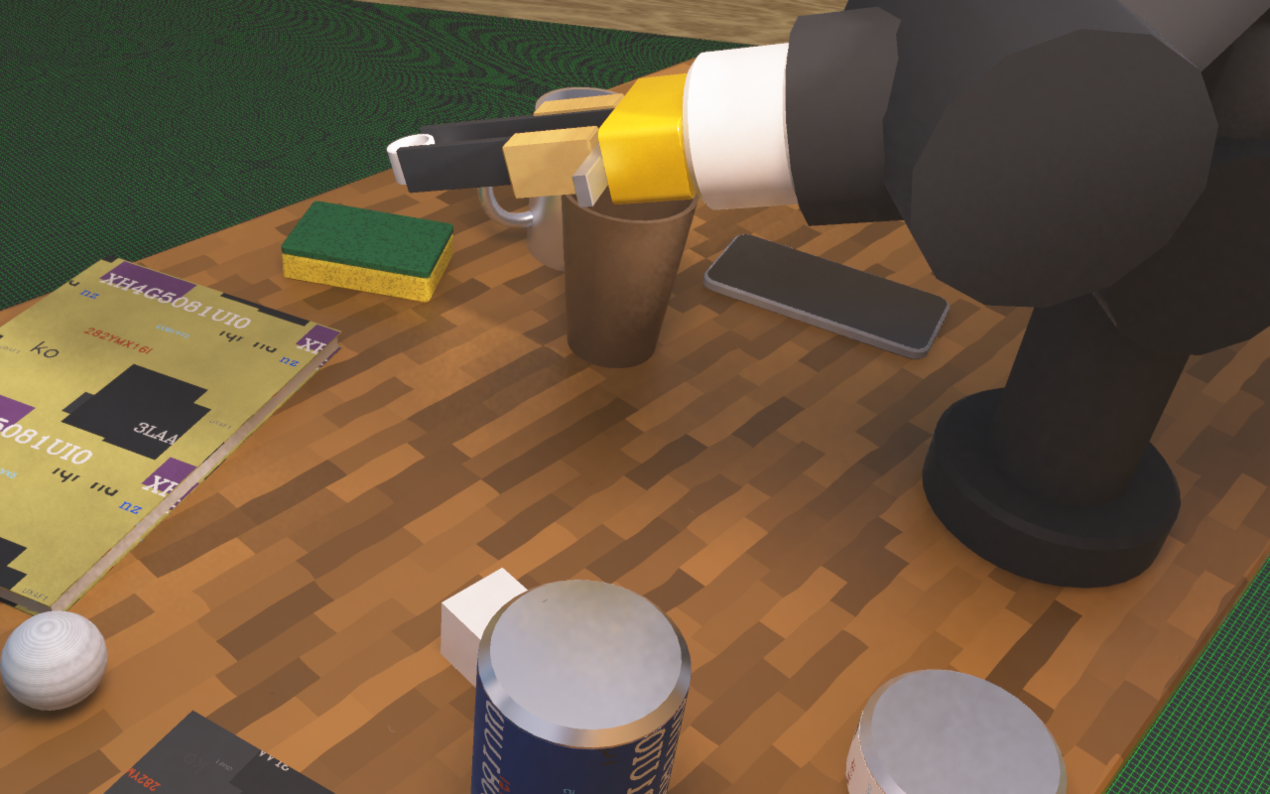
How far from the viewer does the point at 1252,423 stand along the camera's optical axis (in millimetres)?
773

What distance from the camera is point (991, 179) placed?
39.5 centimetres

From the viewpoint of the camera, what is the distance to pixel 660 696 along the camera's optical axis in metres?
0.417

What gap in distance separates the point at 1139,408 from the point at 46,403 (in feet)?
1.801

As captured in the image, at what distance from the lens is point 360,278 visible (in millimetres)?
771

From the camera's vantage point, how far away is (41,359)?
67.4 cm

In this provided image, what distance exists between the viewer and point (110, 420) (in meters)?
0.641

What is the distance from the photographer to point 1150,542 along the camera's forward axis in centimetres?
62.8

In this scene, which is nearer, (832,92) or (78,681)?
(832,92)

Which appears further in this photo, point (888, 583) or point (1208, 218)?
point (888, 583)

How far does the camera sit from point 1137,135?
1.281 ft

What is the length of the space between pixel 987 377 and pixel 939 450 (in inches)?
5.34

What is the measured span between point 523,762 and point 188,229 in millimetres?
2110

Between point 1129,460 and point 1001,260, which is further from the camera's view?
point 1129,460

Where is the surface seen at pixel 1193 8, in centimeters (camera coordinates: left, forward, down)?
(-18.6, 41.6, -12.9)

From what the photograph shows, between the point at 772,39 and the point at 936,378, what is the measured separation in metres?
2.735

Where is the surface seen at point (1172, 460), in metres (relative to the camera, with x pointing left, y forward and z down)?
(-0.316, 0.734, 0.037)

